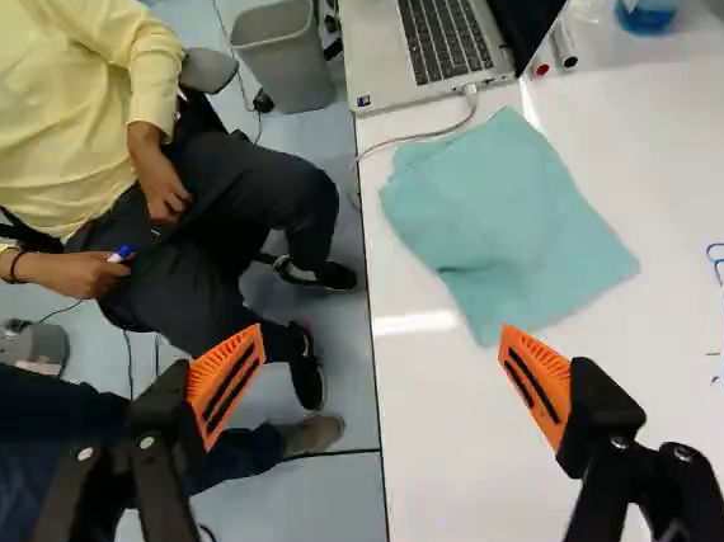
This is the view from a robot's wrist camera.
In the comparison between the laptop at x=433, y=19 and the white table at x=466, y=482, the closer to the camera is the white table.
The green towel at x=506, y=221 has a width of 17.6 centimeters.
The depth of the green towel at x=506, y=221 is 30.5 centimeters.
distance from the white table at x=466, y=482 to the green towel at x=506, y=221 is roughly 24.0 centimeters
